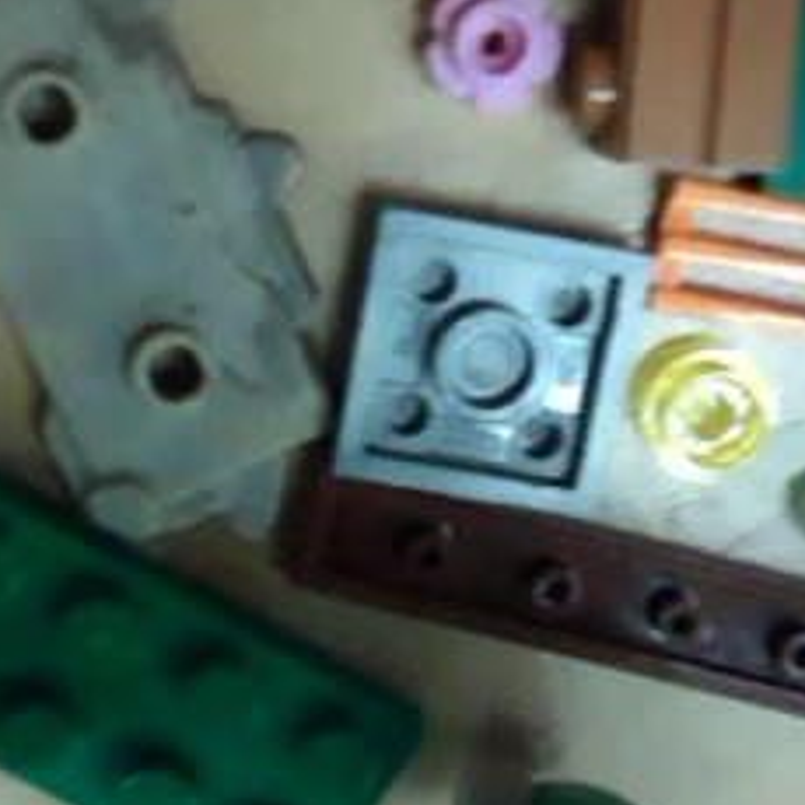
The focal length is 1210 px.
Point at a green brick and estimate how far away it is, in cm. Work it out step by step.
Location: (29, 638)
Edges: (78, 804), (191, 587)
Span in the image = √((191 − 78)² + (804 − 587)²) = 245 px
Physical span ≈ 1.7 cm
Depth = focal length × physical span / span in the image = 1210 × 1.7 / 245 = 8.4 cm
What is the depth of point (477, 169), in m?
0.083
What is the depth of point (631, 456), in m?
0.087
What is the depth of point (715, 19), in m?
0.077
